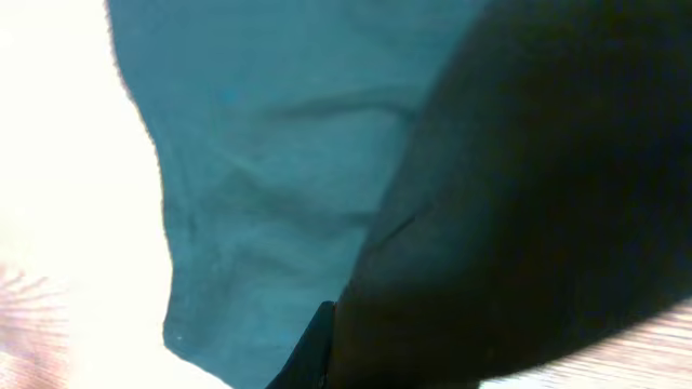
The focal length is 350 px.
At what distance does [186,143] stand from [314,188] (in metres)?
0.094

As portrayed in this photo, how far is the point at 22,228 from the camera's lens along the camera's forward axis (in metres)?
0.323

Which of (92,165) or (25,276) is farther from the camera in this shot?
(25,276)

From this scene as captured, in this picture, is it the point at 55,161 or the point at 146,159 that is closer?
the point at 146,159

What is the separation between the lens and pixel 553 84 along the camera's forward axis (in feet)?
0.476

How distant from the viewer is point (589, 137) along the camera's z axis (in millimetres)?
148

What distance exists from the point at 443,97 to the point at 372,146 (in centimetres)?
4.4

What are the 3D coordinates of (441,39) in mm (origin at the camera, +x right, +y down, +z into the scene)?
(44, -69, 156)

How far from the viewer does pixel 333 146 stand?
193mm

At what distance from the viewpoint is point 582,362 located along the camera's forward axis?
0.179m

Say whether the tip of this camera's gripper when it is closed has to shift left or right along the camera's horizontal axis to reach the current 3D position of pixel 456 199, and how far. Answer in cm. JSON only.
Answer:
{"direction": "right", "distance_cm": 5.7}

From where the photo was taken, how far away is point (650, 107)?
0.135m

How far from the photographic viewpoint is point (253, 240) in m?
0.223

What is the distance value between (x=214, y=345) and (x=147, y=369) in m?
0.115

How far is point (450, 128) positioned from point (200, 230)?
17.6 centimetres

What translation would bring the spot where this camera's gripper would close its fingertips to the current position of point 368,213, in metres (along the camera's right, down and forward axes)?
(0.014, -0.024, 0.101)

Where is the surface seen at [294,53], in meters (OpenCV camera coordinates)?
(-0.026, -0.074, 0.185)

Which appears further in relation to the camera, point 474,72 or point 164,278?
point 164,278

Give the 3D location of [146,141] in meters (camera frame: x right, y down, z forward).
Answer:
(-0.135, -0.036, 0.240)

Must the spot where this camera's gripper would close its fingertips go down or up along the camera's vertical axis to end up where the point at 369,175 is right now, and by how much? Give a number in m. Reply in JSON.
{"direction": "up", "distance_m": 0.044}

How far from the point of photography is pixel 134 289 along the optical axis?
289 millimetres

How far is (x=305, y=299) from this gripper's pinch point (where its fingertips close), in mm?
122

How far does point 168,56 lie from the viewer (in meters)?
0.214

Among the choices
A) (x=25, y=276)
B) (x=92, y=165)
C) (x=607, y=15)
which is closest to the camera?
(x=607, y=15)

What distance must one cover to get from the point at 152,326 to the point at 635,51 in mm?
357

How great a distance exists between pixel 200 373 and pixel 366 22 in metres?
0.292

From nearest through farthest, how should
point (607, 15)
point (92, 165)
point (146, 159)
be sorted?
1. point (607, 15)
2. point (146, 159)
3. point (92, 165)
